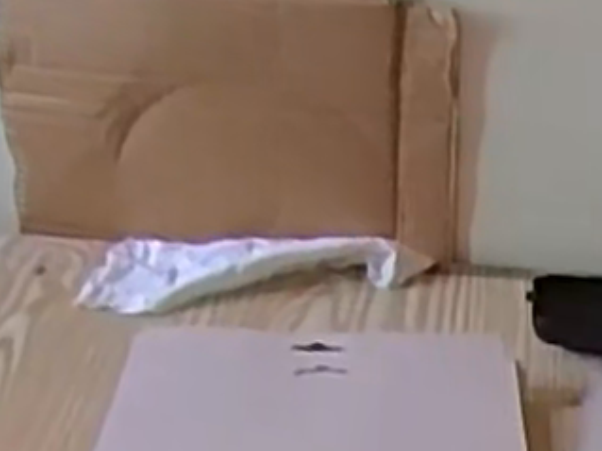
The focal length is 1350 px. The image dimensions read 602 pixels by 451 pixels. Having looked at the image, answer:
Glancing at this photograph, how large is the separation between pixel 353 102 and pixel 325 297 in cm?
12.0

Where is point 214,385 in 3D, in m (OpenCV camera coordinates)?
(-0.044, 0.081, 0.684)

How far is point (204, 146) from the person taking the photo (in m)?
0.87

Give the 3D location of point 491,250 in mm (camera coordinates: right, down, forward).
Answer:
(120, 15, 843)

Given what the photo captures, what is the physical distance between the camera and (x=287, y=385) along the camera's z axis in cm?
68.3

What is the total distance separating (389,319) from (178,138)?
19.0 cm

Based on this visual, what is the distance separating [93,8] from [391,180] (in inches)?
8.30

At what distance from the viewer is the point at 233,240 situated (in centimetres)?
86.7

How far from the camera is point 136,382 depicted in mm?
691

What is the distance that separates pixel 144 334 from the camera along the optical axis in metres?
0.74

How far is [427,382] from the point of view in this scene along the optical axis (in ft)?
2.21

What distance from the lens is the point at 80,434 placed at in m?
0.71

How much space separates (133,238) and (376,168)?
17.2 cm

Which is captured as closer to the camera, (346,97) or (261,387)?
(261,387)

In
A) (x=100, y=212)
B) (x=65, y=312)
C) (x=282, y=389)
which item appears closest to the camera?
(x=282, y=389)

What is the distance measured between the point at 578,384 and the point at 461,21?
219 mm

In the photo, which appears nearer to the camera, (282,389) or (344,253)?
(282,389)

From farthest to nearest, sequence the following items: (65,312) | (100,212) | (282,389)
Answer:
(100,212) > (65,312) > (282,389)

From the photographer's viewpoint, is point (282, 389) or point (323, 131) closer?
point (282, 389)

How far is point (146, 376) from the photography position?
0.70m

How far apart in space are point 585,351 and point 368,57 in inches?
8.56

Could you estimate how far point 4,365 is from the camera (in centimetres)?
77.0

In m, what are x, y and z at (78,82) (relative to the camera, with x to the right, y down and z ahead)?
(-0.140, -0.090, 0.856)
